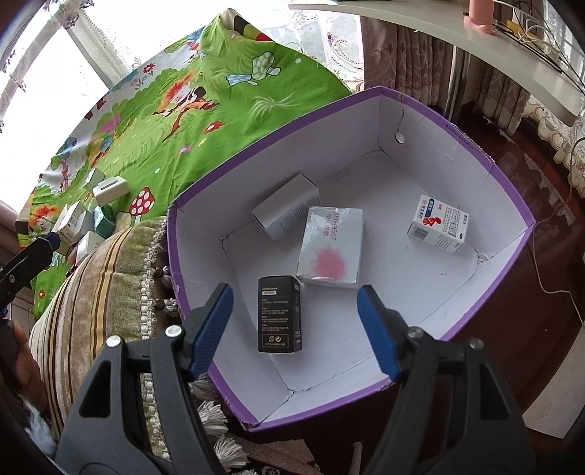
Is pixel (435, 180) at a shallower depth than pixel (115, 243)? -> no
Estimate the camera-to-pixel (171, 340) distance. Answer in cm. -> roughly 6.5 cm
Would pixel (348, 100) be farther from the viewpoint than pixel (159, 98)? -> no
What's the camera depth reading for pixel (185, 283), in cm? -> roughly 19.0 cm
